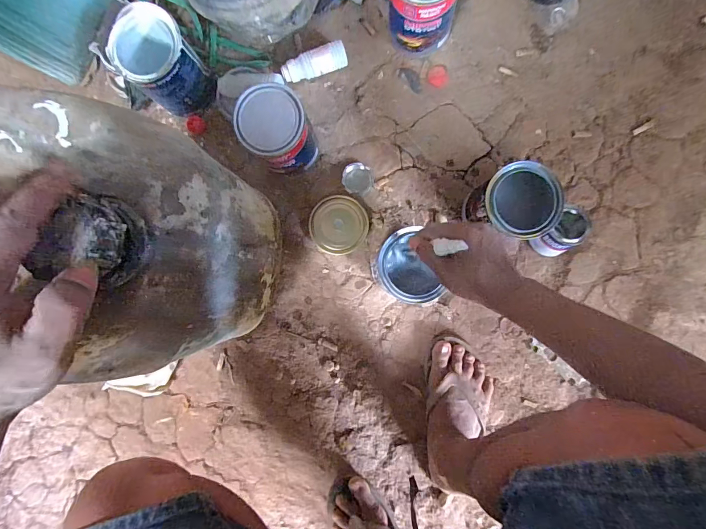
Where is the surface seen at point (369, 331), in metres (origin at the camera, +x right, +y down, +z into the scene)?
(0.030, 0.120, 0.633)

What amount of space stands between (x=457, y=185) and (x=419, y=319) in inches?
9.77

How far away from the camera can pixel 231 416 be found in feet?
2.138

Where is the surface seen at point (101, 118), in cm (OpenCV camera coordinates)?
(-17.0, -9.9, 24.0)

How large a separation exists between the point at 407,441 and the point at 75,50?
0.909 m

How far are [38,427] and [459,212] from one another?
0.899m

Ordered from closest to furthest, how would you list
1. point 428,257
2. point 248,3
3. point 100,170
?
point 100,170, point 428,257, point 248,3

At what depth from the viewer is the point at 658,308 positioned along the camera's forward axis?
2.034ft

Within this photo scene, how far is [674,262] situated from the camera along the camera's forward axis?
62.5cm

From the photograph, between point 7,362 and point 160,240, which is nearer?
point 7,362

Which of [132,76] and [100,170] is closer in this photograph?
[100,170]

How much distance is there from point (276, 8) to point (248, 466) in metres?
0.778

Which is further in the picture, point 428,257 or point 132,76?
point 132,76

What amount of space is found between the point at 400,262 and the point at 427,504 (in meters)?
0.436

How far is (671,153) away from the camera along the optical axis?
25.08 inches

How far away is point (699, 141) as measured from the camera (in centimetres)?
63.9

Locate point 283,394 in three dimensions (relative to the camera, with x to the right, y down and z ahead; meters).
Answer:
(-0.126, 0.237, 0.647)

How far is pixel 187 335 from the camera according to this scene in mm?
325

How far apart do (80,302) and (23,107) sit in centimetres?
15.1

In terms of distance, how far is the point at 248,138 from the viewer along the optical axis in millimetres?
529

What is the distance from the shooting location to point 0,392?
0.630 feet

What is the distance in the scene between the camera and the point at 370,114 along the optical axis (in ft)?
2.125

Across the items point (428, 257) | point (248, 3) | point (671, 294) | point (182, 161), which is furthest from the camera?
point (671, 294)
